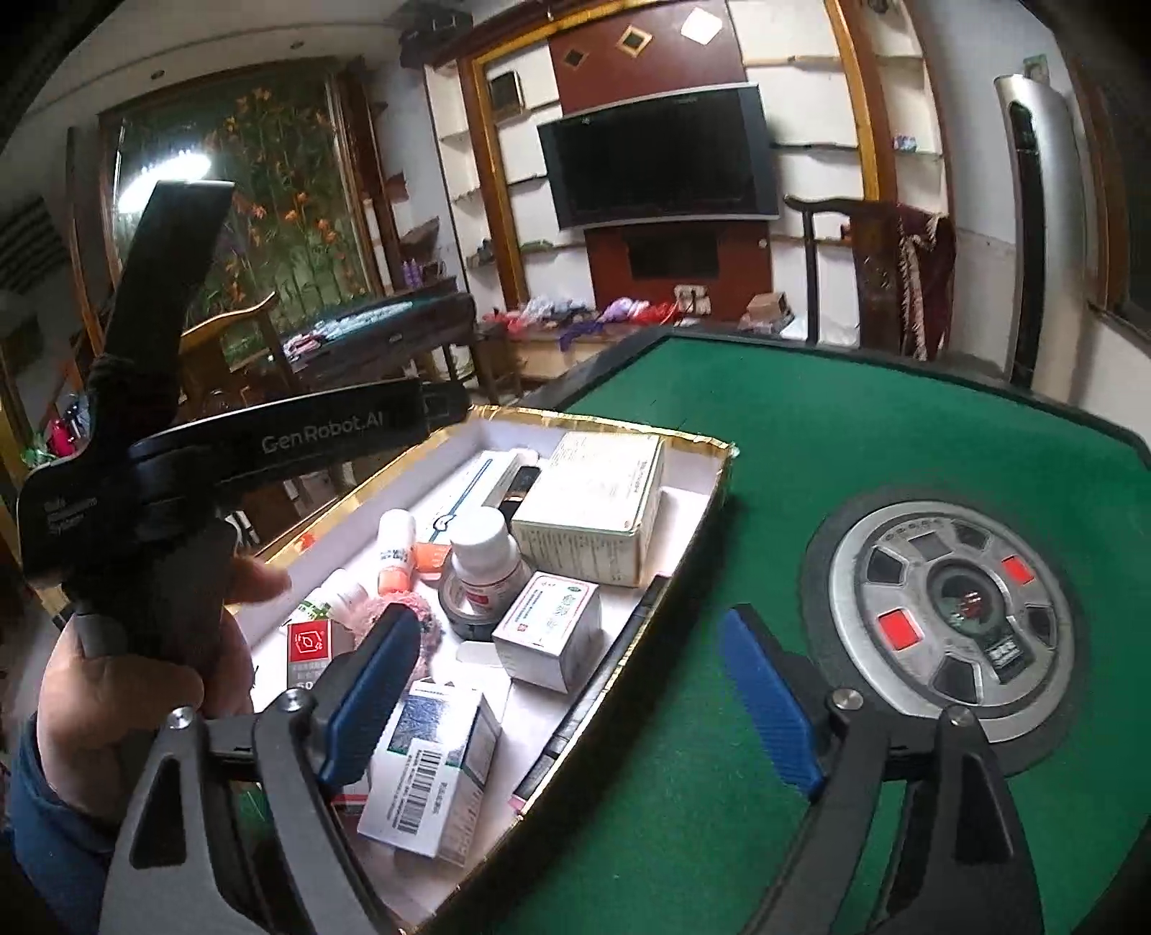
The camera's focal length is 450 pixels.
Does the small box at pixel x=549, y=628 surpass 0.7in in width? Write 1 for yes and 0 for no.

1

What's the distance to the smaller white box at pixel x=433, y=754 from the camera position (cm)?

About 13.7cm.

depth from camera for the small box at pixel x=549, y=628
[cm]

About 18.1cm.

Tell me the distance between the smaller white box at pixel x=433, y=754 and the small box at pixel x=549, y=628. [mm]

About 72mm.

